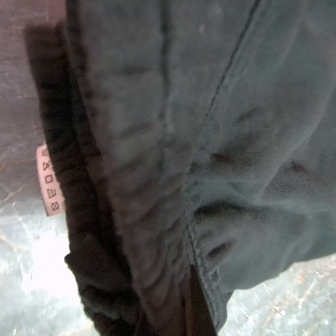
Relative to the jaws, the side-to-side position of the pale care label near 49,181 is 70 millimeters to the left.
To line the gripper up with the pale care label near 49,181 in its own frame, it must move 15 millimeters up.
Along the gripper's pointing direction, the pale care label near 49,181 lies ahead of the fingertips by 49 millimeters.
